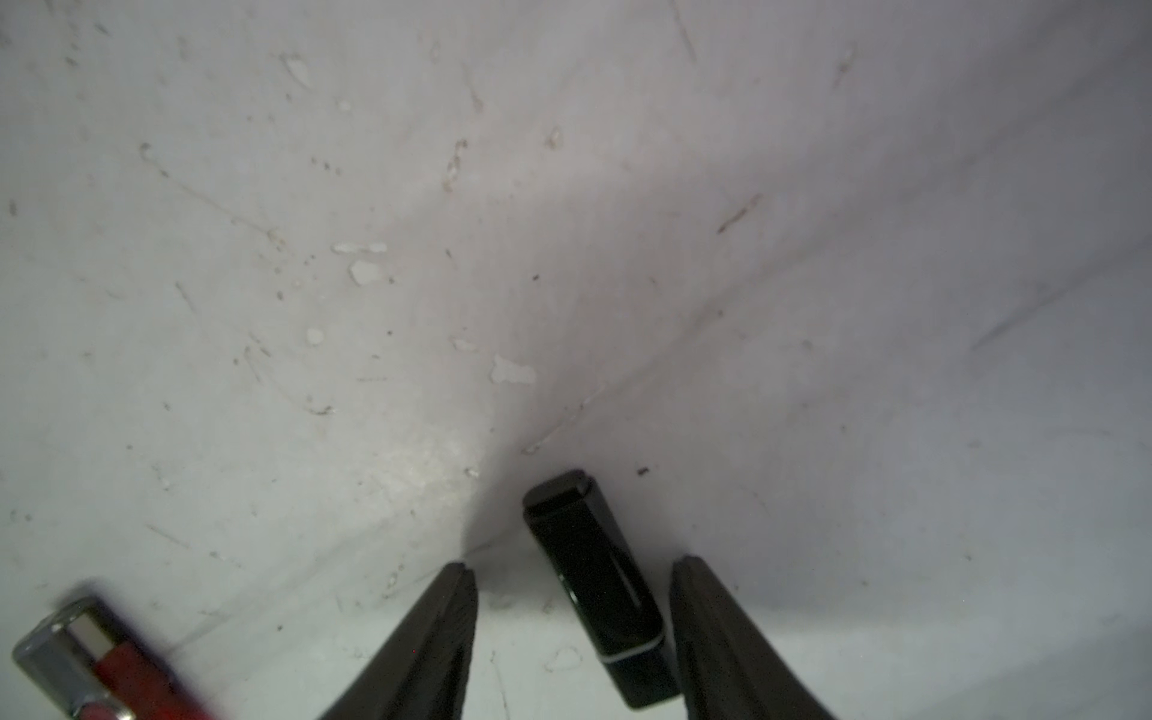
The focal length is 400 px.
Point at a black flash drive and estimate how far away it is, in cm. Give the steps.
Pixel: (570, 518)
Opposite edges: (574, 607), (640, 573)
Span in the image = √((640 - 574)² + (607 - 573)²) = 74 px
Real span ≈ 1.6 cm
Depth = focal length × real span / span in the image = 400 × 1.6 / 74 = 8.6 cm
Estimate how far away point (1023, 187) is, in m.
0.071
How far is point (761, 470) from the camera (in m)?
0.087
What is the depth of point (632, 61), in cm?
7.0
